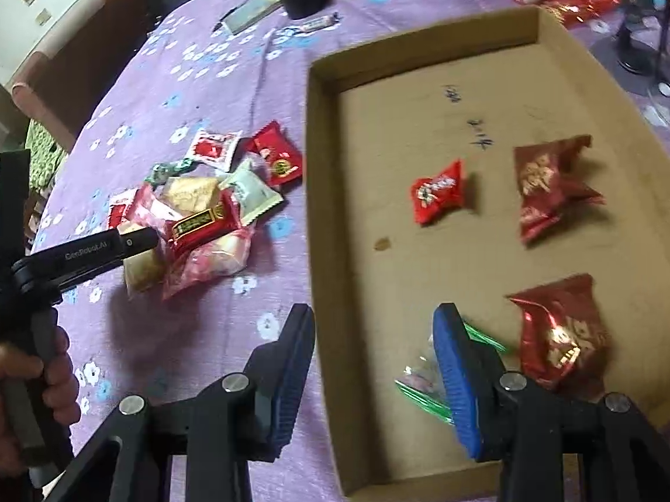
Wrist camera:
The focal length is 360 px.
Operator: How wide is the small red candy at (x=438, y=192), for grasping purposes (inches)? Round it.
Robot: 1in
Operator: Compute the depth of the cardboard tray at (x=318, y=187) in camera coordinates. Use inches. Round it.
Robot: 9in
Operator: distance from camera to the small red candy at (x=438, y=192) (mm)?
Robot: 205mm
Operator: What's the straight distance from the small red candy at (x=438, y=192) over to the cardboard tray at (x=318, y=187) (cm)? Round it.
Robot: 7cm
